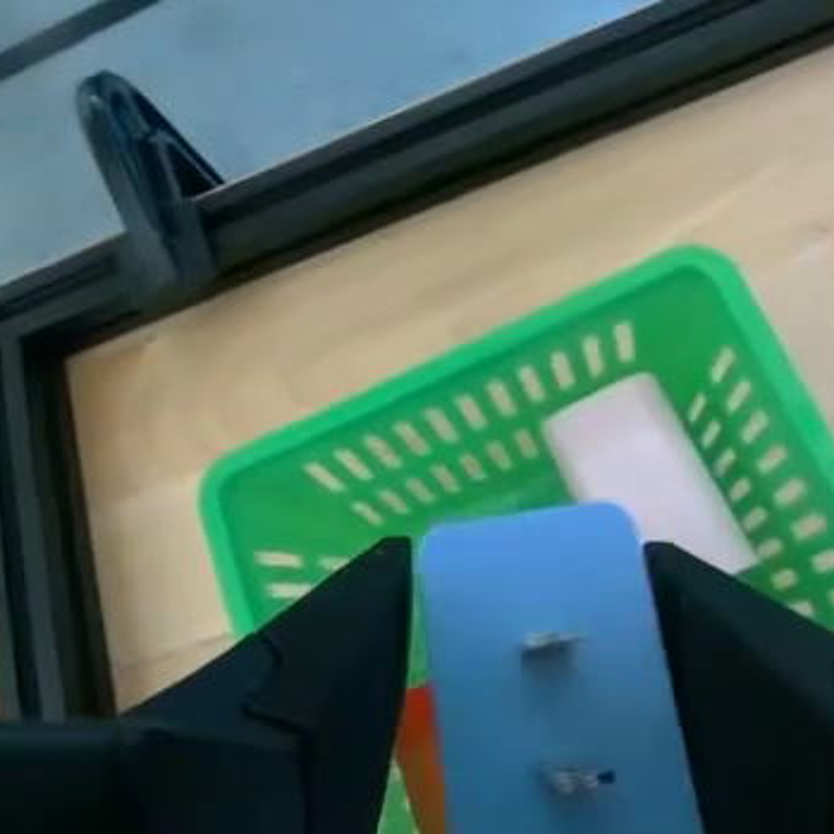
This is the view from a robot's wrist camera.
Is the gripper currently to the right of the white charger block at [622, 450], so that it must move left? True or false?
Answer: False.
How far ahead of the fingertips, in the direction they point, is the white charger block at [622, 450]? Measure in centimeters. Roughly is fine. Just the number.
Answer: 4
